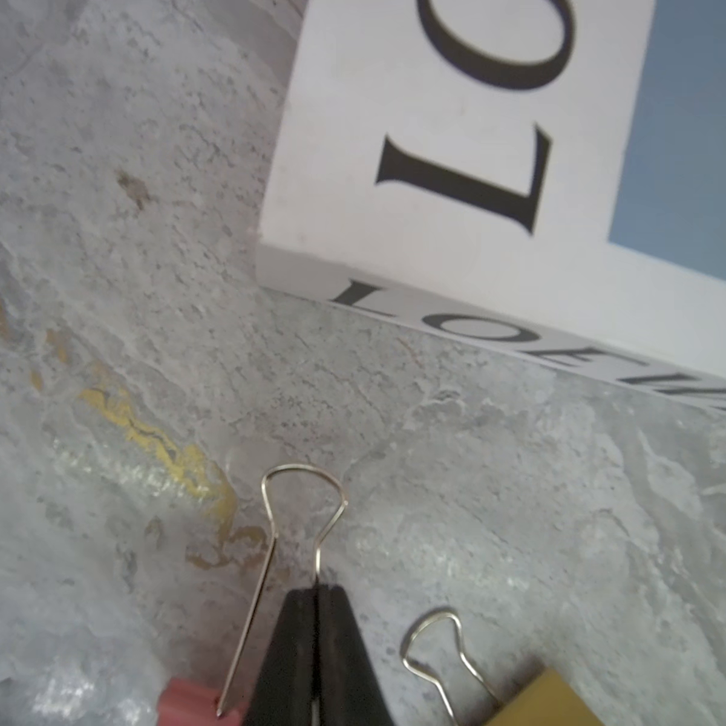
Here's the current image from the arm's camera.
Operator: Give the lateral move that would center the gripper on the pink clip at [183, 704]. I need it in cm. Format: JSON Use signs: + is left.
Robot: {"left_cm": 3.4}
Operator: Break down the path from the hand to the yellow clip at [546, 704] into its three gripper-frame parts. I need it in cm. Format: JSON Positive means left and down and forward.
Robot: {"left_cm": -6.4, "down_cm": 4.0, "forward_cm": -0.1}
